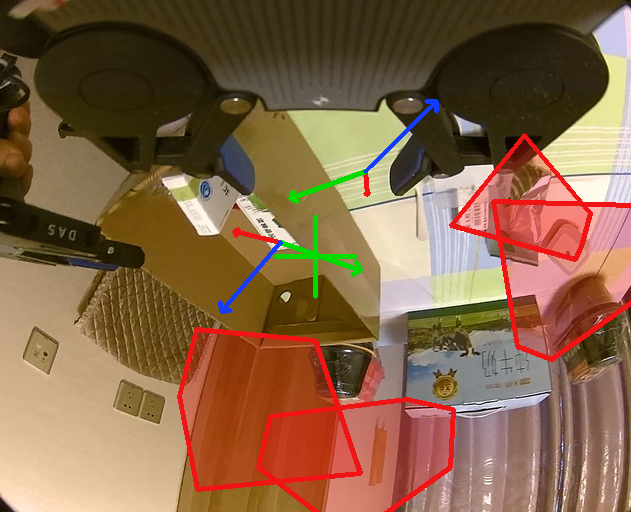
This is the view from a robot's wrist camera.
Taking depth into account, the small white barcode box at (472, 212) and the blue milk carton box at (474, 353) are 11.1 inches apart.
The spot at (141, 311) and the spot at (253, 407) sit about 16.6 inches from each other.
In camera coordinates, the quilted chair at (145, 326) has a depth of 27.3 inches.
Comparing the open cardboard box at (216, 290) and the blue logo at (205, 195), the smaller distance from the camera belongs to the blue logo.
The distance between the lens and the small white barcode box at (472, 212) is 12.5 inches.
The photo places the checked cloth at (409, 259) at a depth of 17.6 inches.
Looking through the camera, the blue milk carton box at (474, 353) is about 18.0 inches away.
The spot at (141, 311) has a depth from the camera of 26.9 inches.
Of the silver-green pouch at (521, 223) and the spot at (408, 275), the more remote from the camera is the spot at (408, 275).
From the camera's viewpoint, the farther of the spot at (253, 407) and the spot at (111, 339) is the spot at (253, 407).
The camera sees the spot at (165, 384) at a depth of 30.2 inches.
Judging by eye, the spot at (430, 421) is 46.8 inches from the camera.
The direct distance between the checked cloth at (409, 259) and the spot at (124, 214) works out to 16.1 inches.
